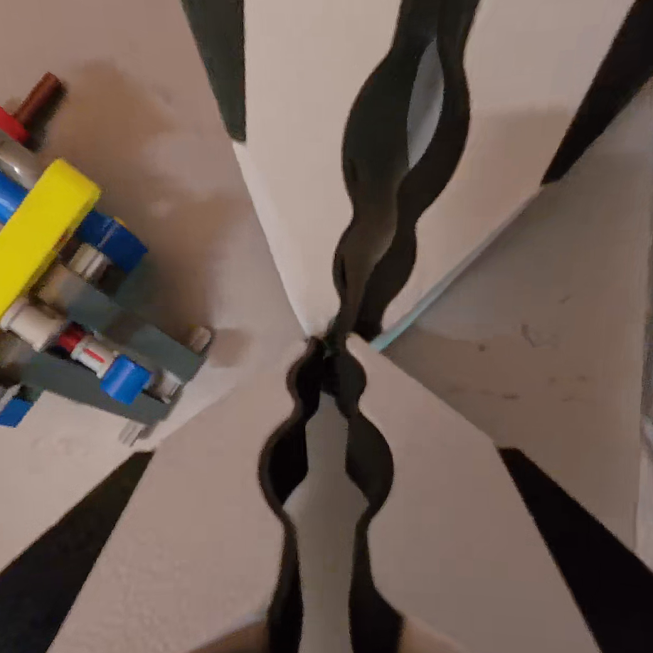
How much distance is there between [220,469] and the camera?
9.0 cm

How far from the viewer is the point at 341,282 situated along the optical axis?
13.7cm

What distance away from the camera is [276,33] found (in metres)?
0.102

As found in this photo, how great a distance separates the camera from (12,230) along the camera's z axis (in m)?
0.104

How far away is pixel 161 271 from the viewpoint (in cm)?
16.6

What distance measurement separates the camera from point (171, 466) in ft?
0.298

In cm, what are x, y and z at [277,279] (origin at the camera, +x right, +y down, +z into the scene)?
(-1.4, -1.1, 16.5)

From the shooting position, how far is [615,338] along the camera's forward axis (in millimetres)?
163

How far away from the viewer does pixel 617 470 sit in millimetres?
161

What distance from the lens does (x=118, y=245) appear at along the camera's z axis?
140 millimetres
